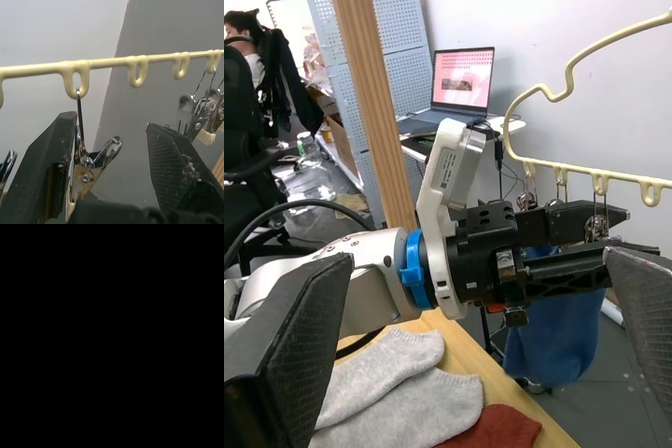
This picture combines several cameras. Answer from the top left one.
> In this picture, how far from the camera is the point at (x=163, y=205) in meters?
0.076 m
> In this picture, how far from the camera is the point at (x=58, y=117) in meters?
0.088 m
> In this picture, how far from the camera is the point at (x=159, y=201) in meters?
0.080 m
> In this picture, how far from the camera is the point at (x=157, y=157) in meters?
0.088 m
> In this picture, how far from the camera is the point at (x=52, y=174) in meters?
0.061 m
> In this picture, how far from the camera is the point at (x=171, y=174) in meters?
0.074 m
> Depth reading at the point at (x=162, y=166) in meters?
0.081 m
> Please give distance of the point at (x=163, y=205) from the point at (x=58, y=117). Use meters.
0.058 m
